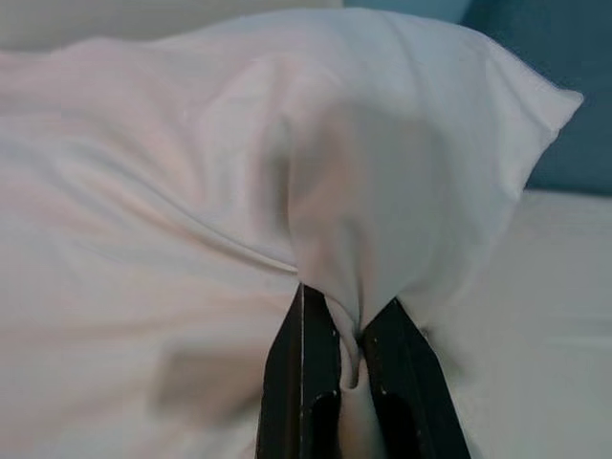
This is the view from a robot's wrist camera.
Prompt: depth check: point x=373, y=439 vs point x=481, y=367, which is farther
Response: Point x=481, y=367 is deeper.

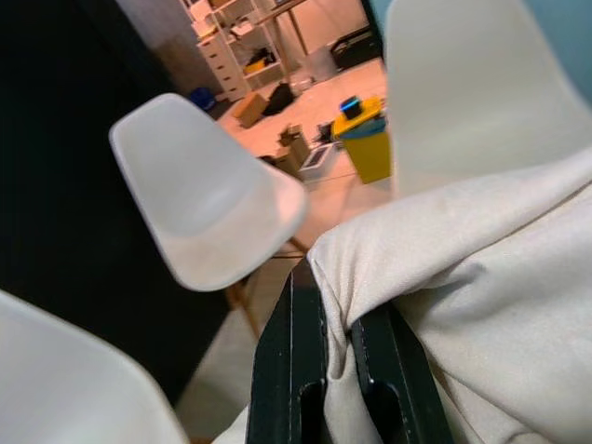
Prompt: depth check: point x=317, y=243 vs point x=507, y=402, which is farther
Response: Point x=317, y=243 is deeper.

